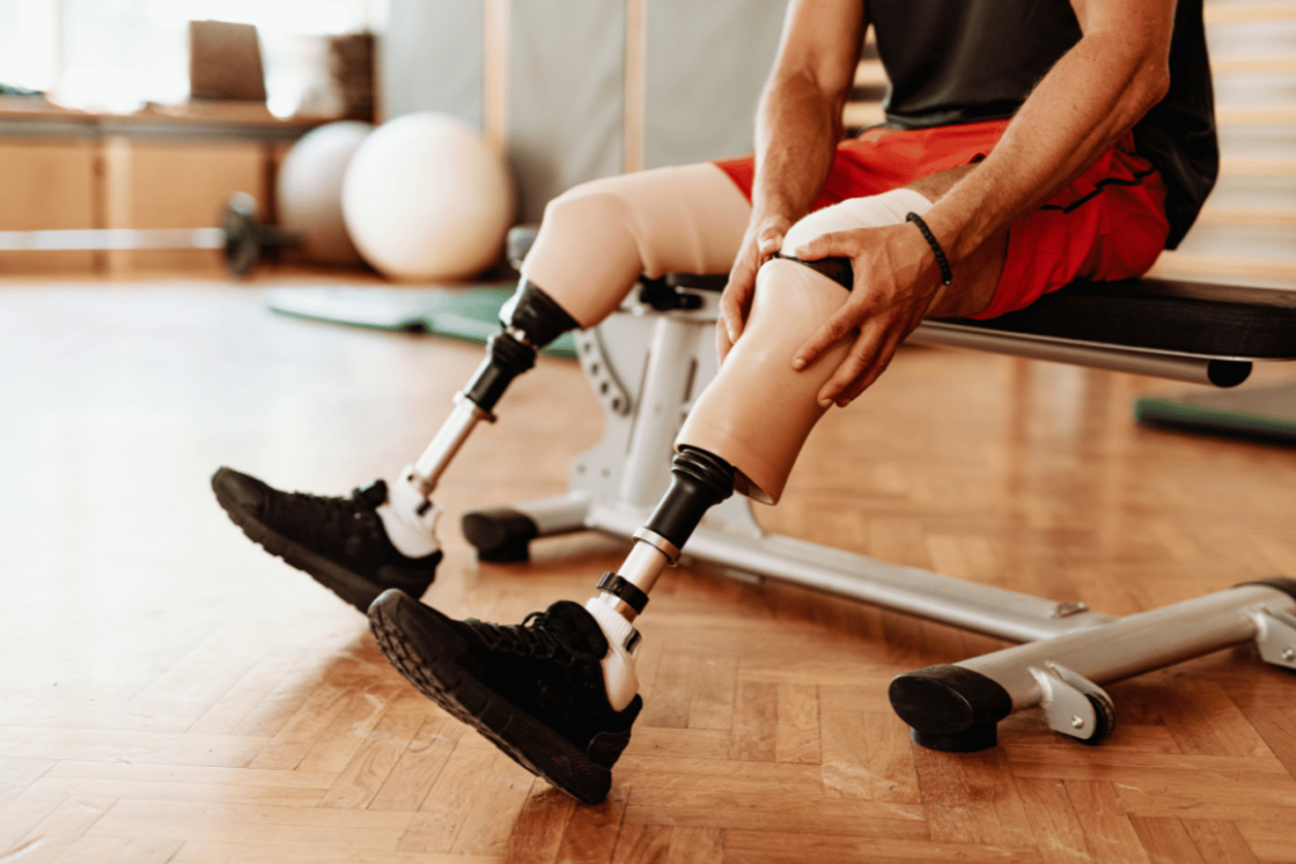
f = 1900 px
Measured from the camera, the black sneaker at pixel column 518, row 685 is 1.8 meters away.
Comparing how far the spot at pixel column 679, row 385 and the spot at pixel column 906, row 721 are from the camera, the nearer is the spot at pixel column 906, row 721.
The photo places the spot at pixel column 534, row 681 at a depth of 1.8 meters.
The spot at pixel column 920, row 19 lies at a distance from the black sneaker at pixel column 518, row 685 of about 0.9 meters.
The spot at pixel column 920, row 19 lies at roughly 2.2 meters from the camera.
